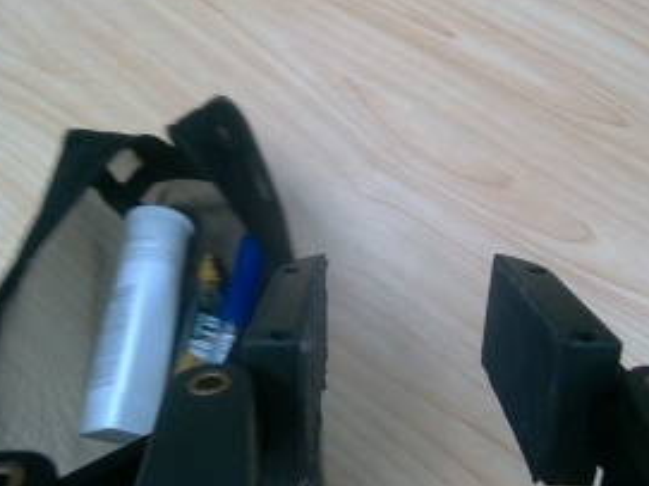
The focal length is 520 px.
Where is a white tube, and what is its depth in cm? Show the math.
Position in the image: (140, 324)
Endpoints: (106, 317), (174, 332)
Size in pixels = √((174 - 106)² + (332 - 317)²) = 70 px
True size ≈ 2.4 cm
Distance = focal length × true size / size in pixels = 520 × 2.4 / 70 = 17.8 cm
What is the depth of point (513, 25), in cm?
27.4
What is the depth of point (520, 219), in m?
0.23
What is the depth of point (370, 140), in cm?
24.8
